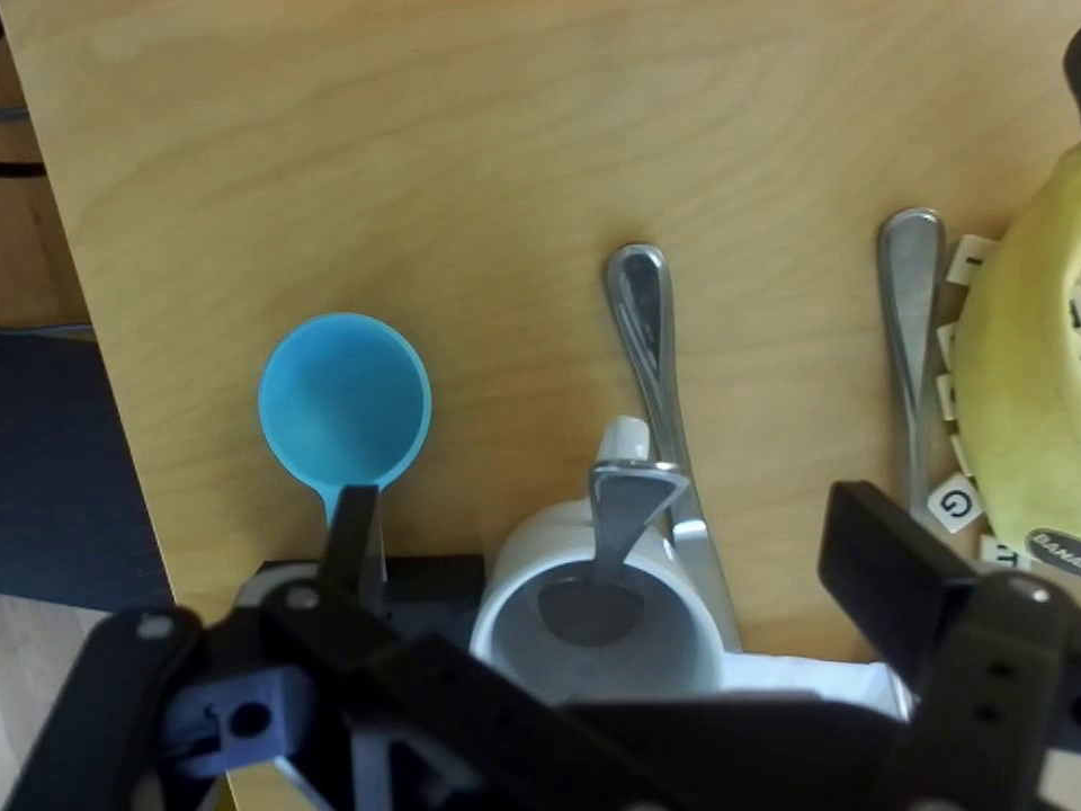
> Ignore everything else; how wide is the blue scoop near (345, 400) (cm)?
7.3
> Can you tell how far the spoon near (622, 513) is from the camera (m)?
0.221
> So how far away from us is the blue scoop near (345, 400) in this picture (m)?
0.366
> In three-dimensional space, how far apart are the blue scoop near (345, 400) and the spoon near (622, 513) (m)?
0.175
